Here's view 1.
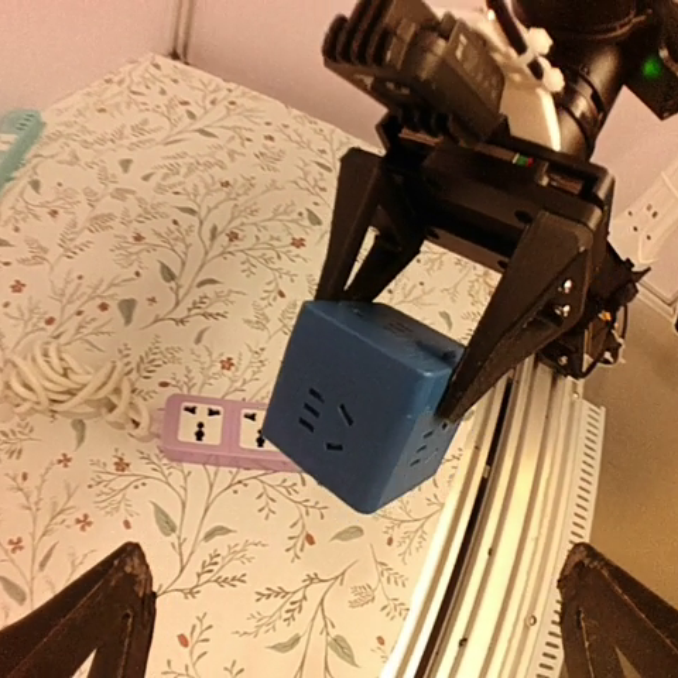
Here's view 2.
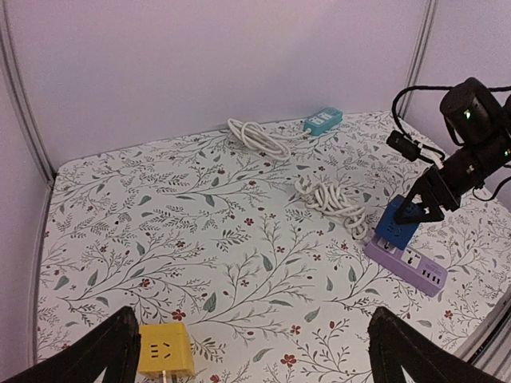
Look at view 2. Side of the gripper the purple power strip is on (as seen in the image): right
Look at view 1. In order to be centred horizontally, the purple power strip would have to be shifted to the right.
